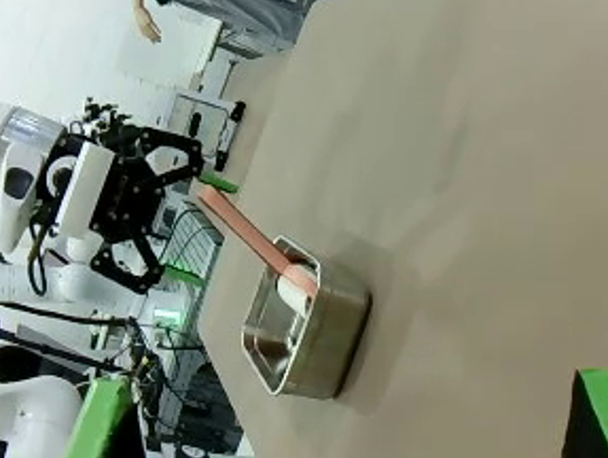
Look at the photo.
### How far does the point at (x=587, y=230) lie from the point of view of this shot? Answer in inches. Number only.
16.8

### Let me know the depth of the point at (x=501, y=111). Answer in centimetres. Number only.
56.6

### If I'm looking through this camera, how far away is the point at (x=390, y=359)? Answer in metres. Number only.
0.606

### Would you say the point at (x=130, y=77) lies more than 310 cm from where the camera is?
Yes.

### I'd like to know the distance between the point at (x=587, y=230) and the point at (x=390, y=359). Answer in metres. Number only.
0.228

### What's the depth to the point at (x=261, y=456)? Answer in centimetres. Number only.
80.7

